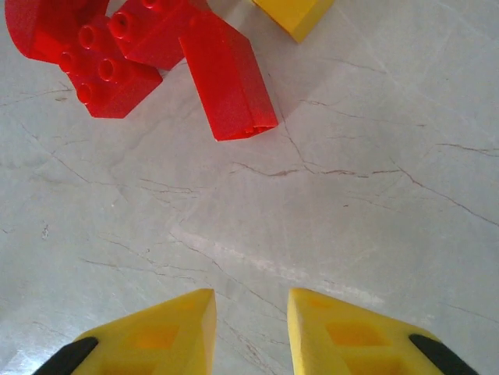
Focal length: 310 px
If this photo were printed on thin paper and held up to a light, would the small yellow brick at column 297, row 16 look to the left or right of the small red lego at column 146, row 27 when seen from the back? Left.
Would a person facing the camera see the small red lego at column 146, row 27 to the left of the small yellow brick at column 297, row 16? No.
